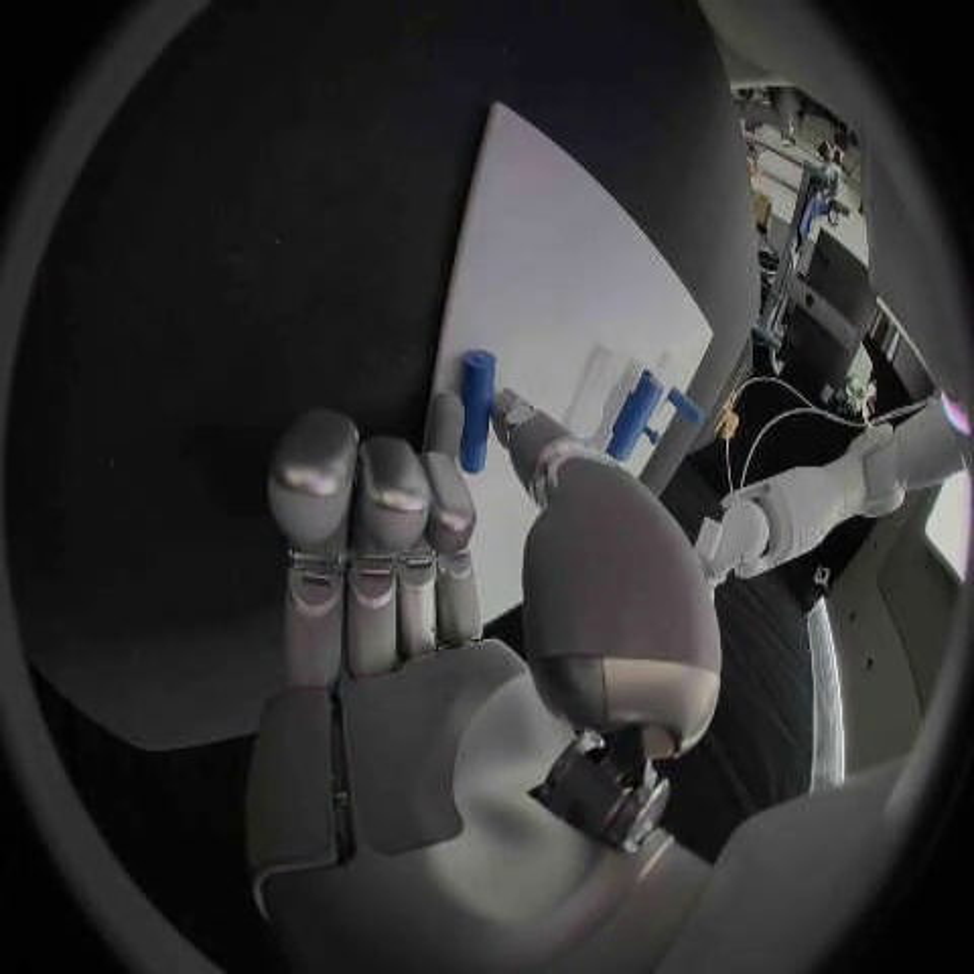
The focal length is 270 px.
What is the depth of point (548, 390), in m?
0.162
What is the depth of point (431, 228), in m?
0.084
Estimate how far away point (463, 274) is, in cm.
9.8
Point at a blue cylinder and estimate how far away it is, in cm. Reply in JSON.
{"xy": [477, 366], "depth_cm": 11.6}
